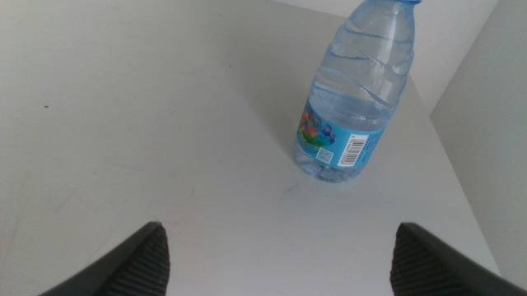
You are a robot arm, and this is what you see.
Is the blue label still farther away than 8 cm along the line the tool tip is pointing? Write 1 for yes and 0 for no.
1
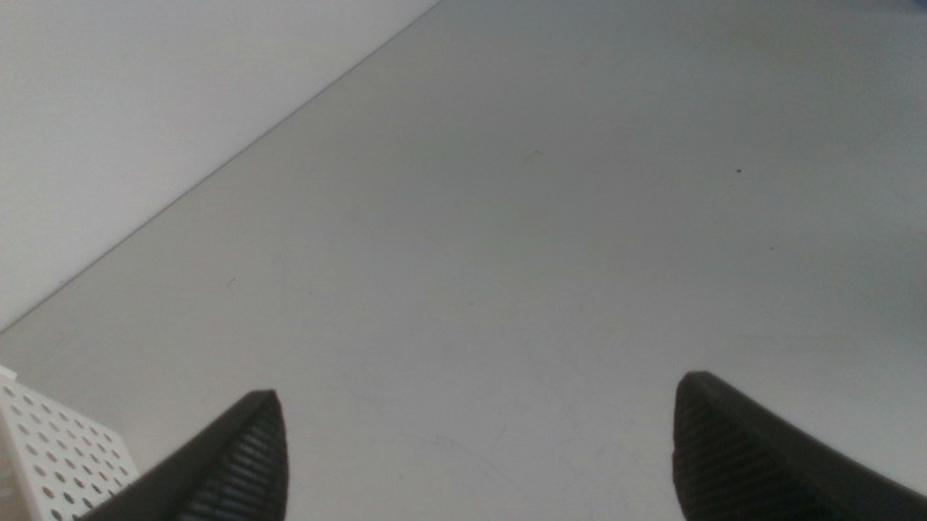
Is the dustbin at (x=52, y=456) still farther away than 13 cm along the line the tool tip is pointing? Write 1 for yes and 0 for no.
1
